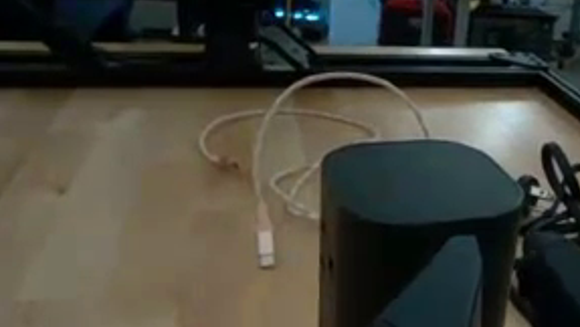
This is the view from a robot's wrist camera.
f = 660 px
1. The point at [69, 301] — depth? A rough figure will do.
Roughly 394 millimeters.
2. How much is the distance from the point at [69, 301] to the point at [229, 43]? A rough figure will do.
Roughly 398 millimeters.
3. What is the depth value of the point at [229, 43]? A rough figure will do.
Roughly 731 millimeters.
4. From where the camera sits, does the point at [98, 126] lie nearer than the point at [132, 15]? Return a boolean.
True
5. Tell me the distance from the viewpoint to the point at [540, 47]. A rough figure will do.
Roughly 3318 millimeters.
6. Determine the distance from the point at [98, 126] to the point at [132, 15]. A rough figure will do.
Roughly 583 millimeters.
